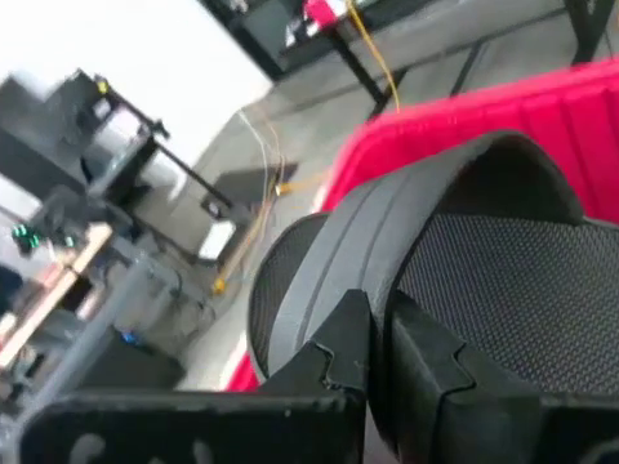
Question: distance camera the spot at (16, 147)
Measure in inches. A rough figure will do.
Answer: 137 inches

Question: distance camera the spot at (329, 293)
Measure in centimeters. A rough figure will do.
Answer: 12 centimeters

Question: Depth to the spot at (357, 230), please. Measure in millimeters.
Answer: 122 millimeters

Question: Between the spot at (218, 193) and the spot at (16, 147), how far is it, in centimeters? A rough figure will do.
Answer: 172 centimeters

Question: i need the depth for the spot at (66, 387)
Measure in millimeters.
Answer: 2331 millimeters

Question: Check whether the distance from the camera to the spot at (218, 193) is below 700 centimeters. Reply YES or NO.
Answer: YES

